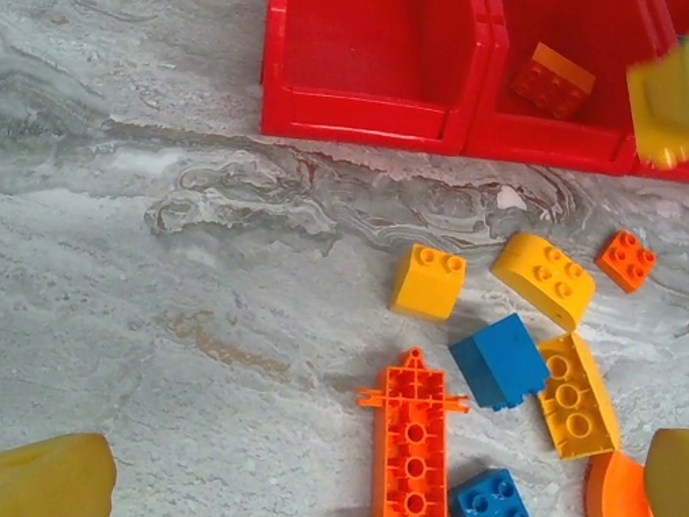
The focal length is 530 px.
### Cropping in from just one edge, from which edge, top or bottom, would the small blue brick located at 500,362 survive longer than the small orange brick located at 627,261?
top

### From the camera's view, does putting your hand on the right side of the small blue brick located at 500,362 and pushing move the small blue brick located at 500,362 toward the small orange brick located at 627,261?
no

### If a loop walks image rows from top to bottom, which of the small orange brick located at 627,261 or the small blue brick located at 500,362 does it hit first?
the small orange brick

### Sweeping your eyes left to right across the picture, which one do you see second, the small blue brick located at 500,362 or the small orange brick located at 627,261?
the small orange brick

